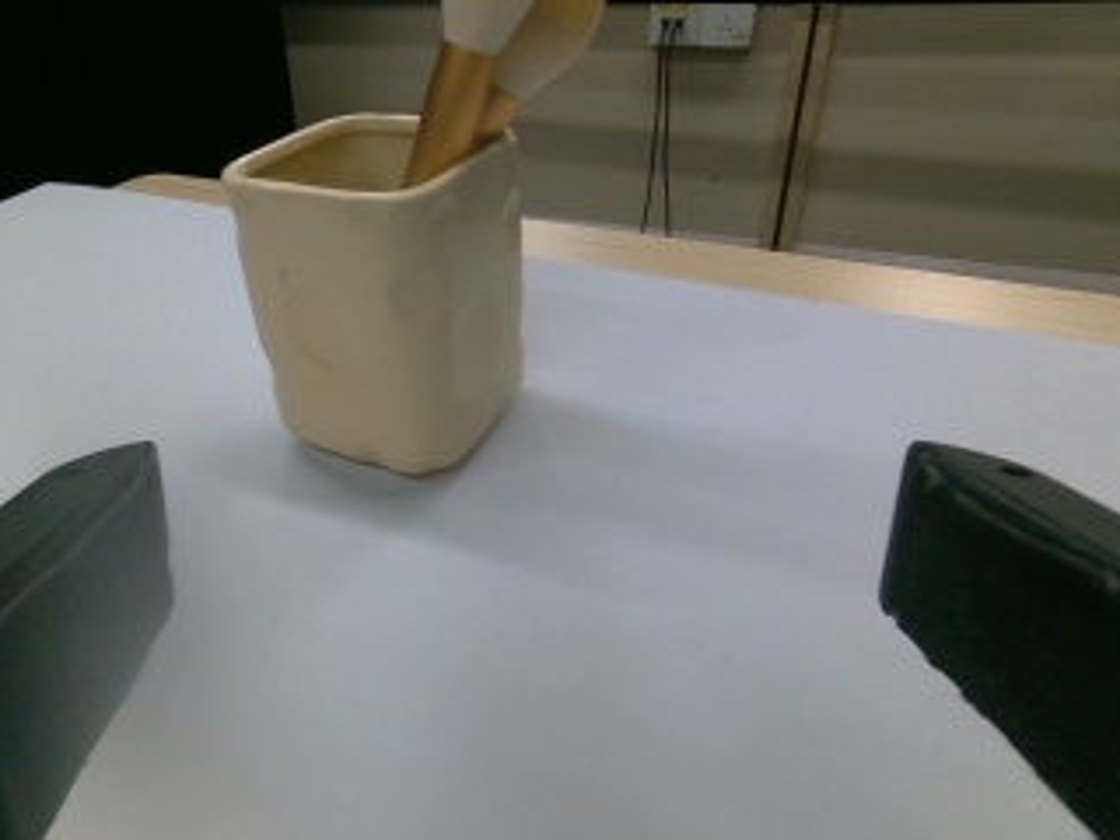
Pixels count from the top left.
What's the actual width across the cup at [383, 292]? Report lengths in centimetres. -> Maybe 9.5cm.
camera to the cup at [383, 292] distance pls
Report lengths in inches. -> Estimated at 9.1in.
